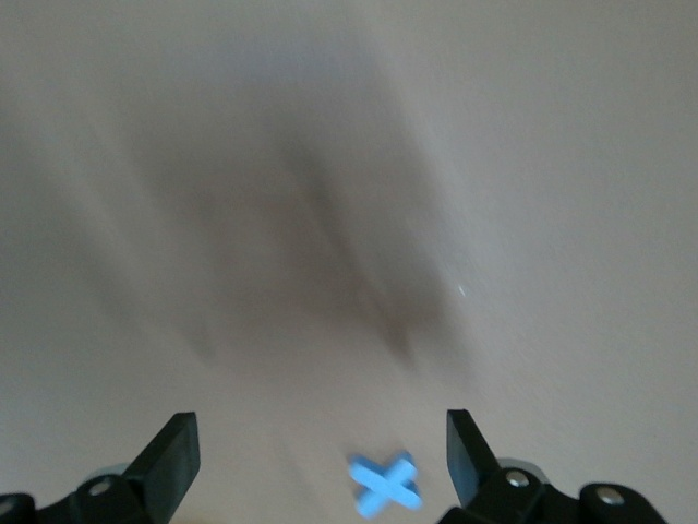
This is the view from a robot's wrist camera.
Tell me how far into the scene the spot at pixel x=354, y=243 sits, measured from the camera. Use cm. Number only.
19.3

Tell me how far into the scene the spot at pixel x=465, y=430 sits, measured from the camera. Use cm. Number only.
13.0

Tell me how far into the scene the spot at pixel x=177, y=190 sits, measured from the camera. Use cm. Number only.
19.3

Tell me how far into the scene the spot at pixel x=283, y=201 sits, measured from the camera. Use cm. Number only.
19.1

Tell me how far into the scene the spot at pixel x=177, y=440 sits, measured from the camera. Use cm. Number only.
13.1

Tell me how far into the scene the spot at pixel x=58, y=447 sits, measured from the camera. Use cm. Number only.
21.7

